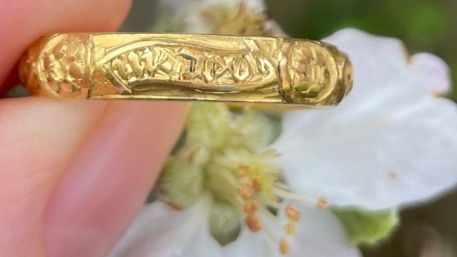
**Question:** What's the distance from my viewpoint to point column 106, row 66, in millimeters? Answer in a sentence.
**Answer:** The scene depth at point column 106, row 66 is 62 mm.

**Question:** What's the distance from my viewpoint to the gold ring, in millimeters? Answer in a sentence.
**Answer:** The scene depth at the gold ring is 61 mm.

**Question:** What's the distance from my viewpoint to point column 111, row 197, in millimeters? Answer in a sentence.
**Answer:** The scene depth at point column 111, row 197 is 69 mm.

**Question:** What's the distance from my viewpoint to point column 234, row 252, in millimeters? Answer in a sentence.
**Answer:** The scene depth at point column 234, row 252 is 75 mm.

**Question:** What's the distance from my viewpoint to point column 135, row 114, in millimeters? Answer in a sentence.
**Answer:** The scene depth at point column 135, row 114 is 69 mm.

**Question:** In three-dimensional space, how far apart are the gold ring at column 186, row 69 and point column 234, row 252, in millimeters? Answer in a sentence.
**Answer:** The distance of the gold ring at column 186, row 69 from point column 234, row 252 is about 20 mm.

